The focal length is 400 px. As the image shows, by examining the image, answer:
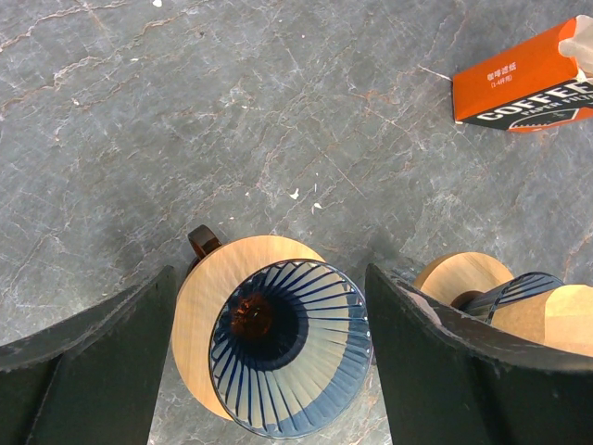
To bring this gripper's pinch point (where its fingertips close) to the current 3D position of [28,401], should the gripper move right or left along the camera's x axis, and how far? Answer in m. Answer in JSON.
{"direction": "left", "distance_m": 0.029}

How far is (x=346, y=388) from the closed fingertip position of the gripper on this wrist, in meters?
0.13

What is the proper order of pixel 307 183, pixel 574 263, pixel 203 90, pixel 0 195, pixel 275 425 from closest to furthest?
pixel 275 425, pixel 0 195, pixel 203 90, pixel 307 183, pixel 574 263

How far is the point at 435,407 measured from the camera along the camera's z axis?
0.281ft

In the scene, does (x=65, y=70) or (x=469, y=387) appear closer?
(x=469, y=387)

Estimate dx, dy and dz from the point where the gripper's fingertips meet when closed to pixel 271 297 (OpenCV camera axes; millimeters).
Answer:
(-7, 31, 118)

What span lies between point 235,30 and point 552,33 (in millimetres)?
279

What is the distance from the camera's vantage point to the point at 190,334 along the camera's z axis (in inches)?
9.35

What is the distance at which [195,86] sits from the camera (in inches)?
13.49

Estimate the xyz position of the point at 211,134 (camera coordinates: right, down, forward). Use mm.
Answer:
(-74, -76, 346)

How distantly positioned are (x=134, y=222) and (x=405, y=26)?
35.0cm

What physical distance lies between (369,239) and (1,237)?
315 mm

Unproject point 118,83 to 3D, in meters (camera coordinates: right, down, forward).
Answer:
(-0.145, -0.113, 0.316)

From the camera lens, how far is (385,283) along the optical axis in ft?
0.40

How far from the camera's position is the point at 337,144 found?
0.40m

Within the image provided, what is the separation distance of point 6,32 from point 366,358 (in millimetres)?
343

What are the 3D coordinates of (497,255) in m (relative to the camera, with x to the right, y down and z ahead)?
(0.232, 0.038, 0.476)

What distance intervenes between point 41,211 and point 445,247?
0.39 metres

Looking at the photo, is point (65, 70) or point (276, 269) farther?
point (65, 70)

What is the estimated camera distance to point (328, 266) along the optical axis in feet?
0.75

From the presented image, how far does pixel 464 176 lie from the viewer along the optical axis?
463mm

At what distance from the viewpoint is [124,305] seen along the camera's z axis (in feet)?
0.33

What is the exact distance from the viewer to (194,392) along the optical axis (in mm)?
239

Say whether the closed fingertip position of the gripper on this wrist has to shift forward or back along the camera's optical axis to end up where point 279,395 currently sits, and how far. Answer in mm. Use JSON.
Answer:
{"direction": "forward", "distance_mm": 96}

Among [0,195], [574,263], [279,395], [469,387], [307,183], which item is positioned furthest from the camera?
[574,263]

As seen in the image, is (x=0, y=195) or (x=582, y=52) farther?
(x=582, y=52)

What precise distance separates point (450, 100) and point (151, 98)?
12.81 inches
